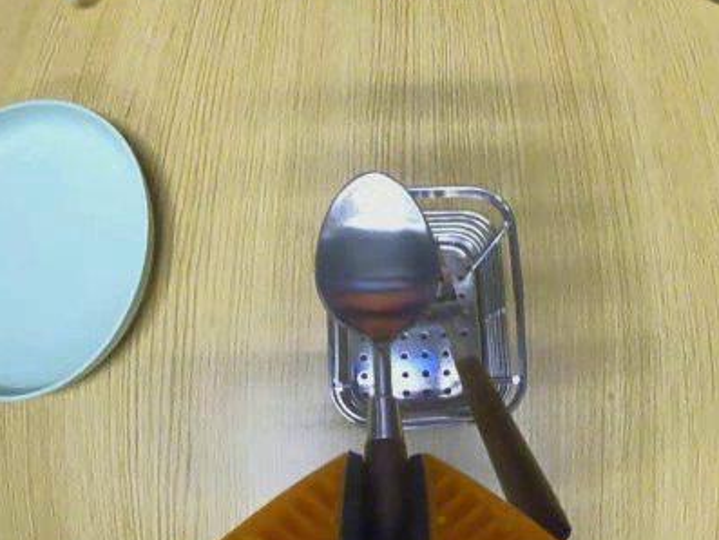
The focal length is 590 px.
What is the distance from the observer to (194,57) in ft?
1.230

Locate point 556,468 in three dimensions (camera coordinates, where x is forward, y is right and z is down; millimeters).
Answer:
(291, 104, 124)

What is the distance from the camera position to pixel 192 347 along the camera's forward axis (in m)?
0.324

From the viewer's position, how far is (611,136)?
335 millimetres

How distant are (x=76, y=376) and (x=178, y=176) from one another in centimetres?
15.0

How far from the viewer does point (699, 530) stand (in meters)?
0.272

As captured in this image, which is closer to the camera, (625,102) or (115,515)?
(115,515)

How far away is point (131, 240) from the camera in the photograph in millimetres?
329

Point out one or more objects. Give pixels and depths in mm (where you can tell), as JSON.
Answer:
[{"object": "square perforated steel cutlery holder", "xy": [424, 305]}, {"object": "round pale-blue plate", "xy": [24, 247], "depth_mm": 342}, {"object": "wooden counter", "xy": [698, 200], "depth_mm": 320}, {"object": "brown-handled fork", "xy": [504, 432]}]

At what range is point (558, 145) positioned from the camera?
336 mm

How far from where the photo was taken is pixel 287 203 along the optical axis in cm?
34.1

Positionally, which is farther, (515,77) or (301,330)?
(515,77)

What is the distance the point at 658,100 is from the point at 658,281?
0.460 ft

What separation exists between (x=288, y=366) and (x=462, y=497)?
20.6 cm

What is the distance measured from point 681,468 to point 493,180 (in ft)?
0.731

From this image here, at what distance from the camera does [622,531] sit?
0.911ft

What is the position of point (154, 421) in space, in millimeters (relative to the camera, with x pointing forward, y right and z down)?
(314, -116, 100)

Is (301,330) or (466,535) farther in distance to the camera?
(301,330)
